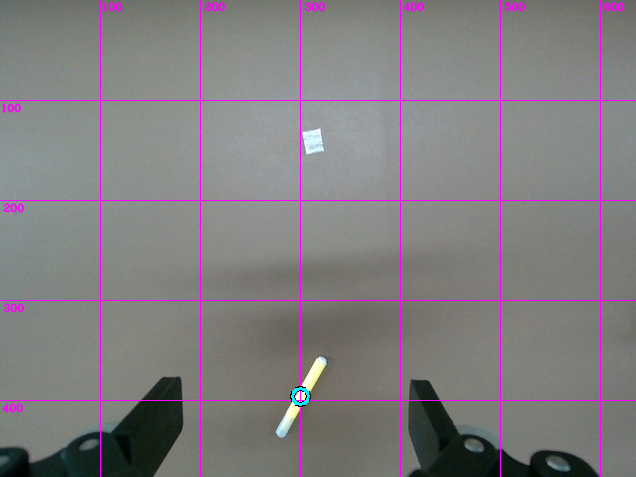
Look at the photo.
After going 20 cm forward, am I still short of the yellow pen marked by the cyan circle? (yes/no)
Yes
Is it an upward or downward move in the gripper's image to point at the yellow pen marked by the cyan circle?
down
